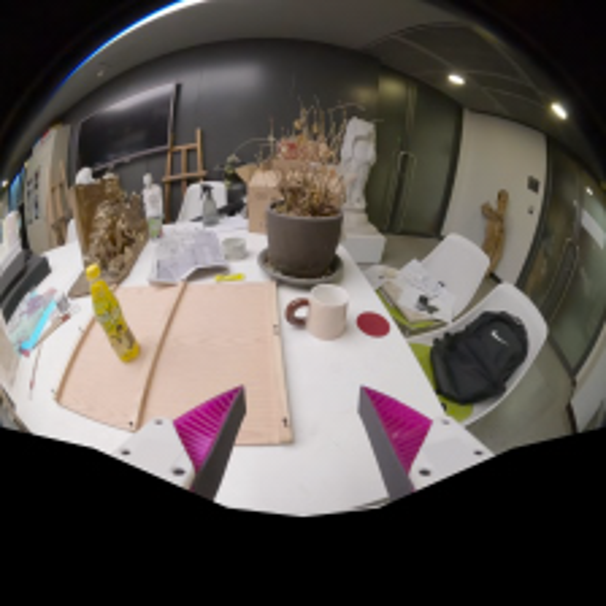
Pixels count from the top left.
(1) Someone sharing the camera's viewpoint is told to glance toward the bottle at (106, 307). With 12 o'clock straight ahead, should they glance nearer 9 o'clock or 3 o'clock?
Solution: 9 o'clock
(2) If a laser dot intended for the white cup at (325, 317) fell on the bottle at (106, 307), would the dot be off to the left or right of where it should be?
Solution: left
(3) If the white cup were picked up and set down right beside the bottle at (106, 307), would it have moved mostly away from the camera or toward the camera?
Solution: toward the camera
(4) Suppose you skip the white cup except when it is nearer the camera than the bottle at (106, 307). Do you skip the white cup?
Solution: yes
